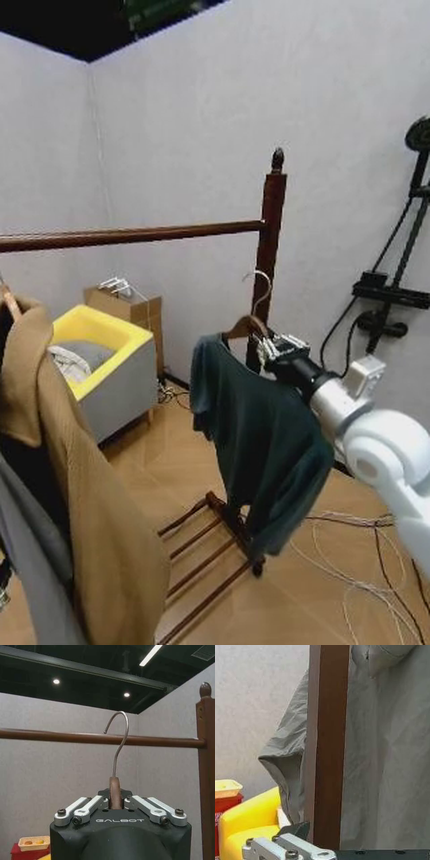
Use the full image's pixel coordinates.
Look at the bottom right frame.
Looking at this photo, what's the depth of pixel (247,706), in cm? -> 196.6 cm
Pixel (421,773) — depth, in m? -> 0.250 m
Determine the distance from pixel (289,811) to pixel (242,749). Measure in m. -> 1.559 m
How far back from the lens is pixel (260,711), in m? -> 2.020 m
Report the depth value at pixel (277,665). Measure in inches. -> 81.1 in
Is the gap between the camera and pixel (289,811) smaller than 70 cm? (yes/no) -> yes
